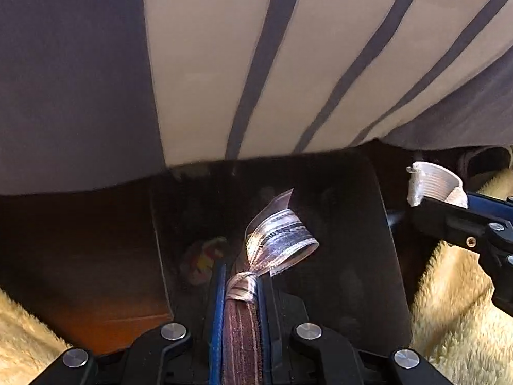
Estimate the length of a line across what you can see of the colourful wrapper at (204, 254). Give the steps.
Actual size ≈ 3.7 cm
Endpoints: (187, 283), (214, 237)
Size in the image = √((214 − 187)² + (283 − 237)²) = 53 px
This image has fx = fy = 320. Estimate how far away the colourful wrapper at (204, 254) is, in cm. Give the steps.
Depth = focal length × actual size ÷ size in the image = 320 × 3.7 ÷ 53 = 22.3 cm
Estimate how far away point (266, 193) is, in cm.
23.5
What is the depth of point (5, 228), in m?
0.30
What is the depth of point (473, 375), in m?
0.20
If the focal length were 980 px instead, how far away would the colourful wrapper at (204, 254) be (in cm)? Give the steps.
Depth = focal length × actual size ÷ size in the image = 980 × 3.7 ÷ 53 = 68.4 cm
